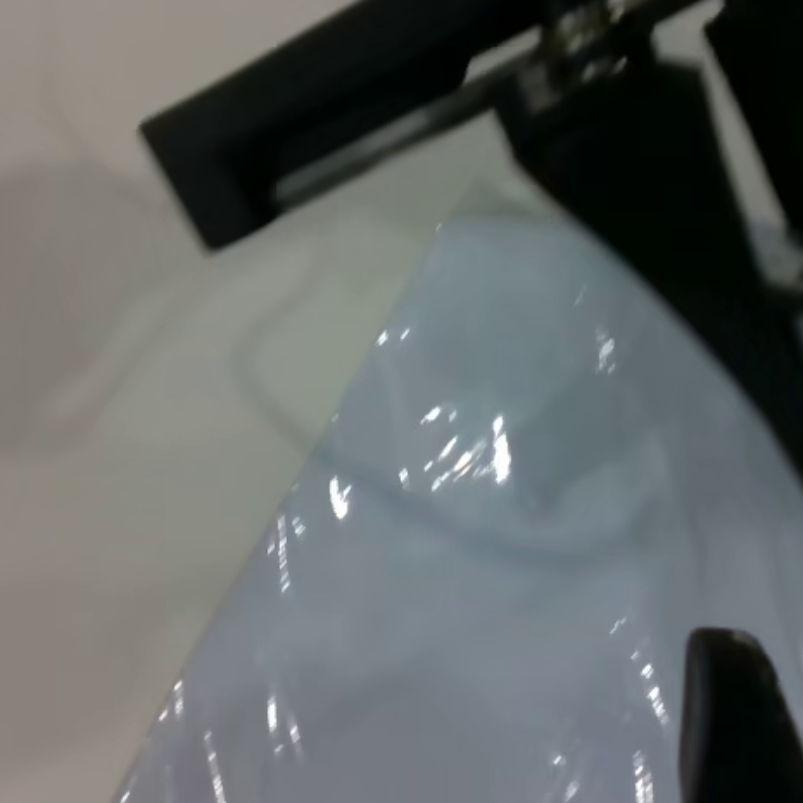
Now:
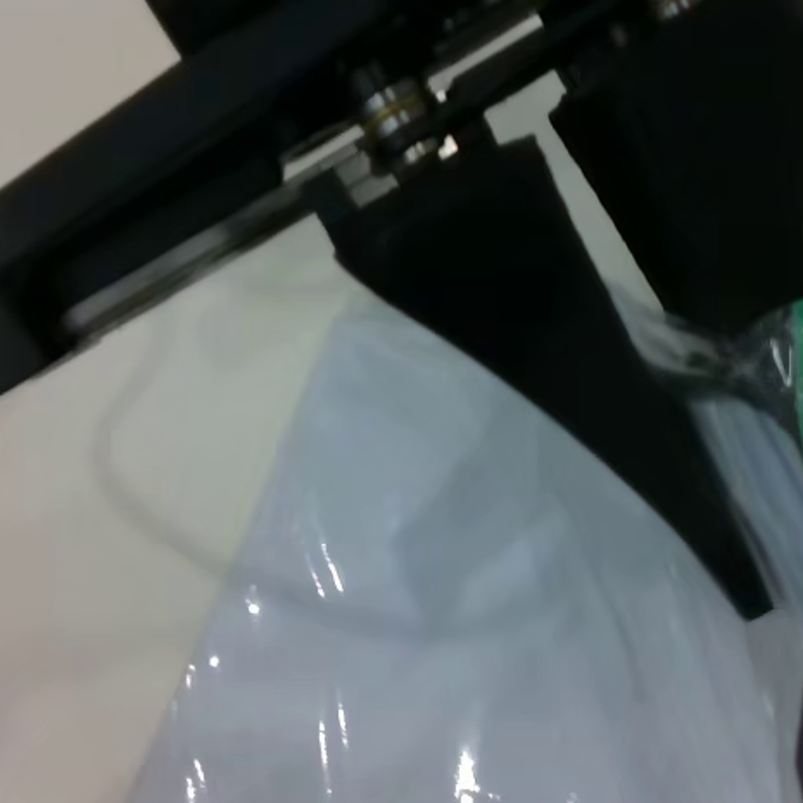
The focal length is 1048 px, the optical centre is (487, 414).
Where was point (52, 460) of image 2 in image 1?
[224, 395]
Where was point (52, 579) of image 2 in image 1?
[221, 508]
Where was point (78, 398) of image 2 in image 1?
[250, 338]
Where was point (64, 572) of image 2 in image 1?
[232, 502]
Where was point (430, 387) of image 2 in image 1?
[596, 343]
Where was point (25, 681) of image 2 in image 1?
[192, 603]
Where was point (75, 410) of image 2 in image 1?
[246, 349]
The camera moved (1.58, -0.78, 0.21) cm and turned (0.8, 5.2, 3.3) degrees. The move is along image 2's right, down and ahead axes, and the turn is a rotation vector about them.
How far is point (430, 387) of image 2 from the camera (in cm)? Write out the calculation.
Match in image 1: (596, 343)
Lens distortion: small
Without the rotation = (596, 343) rotated by (-0.8, -5.2, -3.3) degrees = (497, 355)
Disparity in x = 497 - 430 = 67 px
Pixels from centre = 497 - 487 = 10 px
Depth = (focal length * move right - pixels from centre * move ahead) / disparity = (1048 * 1.58 - 10 * 0.21) / 67 = (1655.84 - 2.1) / 67 = 1653.74 / 67 = 24.7 cm
